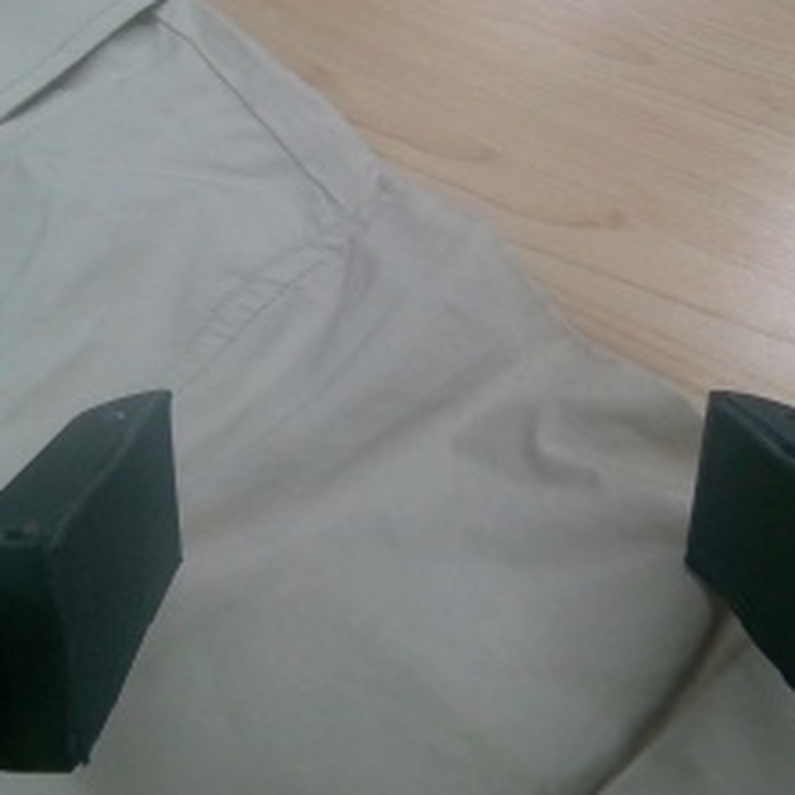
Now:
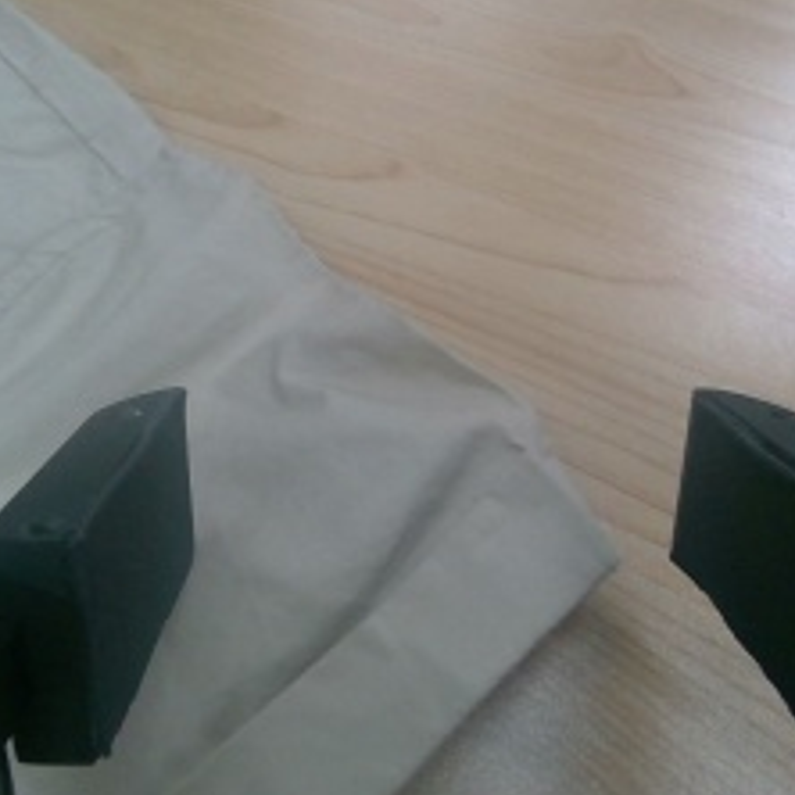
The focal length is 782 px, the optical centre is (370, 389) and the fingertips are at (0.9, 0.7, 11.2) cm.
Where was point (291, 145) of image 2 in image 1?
[507, 183]
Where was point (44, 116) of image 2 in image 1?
[258, 134]
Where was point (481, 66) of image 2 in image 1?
[700, 112]
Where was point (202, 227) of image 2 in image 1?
[441, 271]
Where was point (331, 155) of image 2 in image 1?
[549, 198]
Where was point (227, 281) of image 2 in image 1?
[469, 331]
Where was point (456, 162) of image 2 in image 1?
[681, 217]
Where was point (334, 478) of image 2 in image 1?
[615, 566]
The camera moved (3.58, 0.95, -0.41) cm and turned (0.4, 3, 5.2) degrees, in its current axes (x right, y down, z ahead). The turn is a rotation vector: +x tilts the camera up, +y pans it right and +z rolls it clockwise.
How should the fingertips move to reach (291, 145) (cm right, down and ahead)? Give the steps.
Same point in image 1: (507, 183)
Lens distortion: small
Corrected for the turn = (507, 183) rotated by (-0.4, -3, -5.2) degrees = (446, 181)
Shift in x = 446 - 291 = 155 px
Pixels from centre = 446 - 370 = 76 px
Depth = (focal length × move right - pixels from centre × move ahead) / shift = (782 × 3.58 - 76 × (-0.41)) / 155 = (2799.56 - (-31.16)) / 155 = 2830.72 / 155 = 18.3 cm
Right of the camera = (x - centre x) × depth / focal length = (291 - 370) × 18.3 / 782 = -1.8 cm
Down from the camera = (y - centre y) × depth / focal length = (145 - 389) × 18.3 / 782 = -5.7 cm
From the fingertips = (right, down, depth) - fingertips = (-1.8, -5.7, 18.3) - (0.9, 0.7, 11.2) = (-2.7, -6.4, 7.1) cm
Would closing now pinch that exact spot? no
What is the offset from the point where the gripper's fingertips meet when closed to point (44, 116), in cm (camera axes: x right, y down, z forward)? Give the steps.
Same point in image 1: (258, 134)
Lens distortion: small
Corrected for the turn = (258, 134) rotated by (-0.4, -3, -5.2) degrees = (194, 151)
Shift in x = 194 - 44 = 150 px
Pixels from centre = 194 - 370 = -176 px
Depth = (focal length × move right - pixels from centre × move ahead) / shift = (782 × 3.58 - (-176) × (-0.41)) / 150 = (2799.56 - 72.16) / 150 = 2727.4 / 150 = 18.2 cm
Right of the camera = (x - centre x) × depth / focal length = (44 - 370) × 18.2 / 782 = -7.6 cm
Down from the camera = (y - centre y) × depth / focal length = (116 - 389) × 18.2 / 782 = -6.4 cm
From the fingertips = (right, down, depth) - fingertips = (-7.6, -6.4, 18.2) - (0.9, 0.7, 11.2) = (-8.5, -7.1, 7.0) cm
Would closing now pinch that exact spot? no
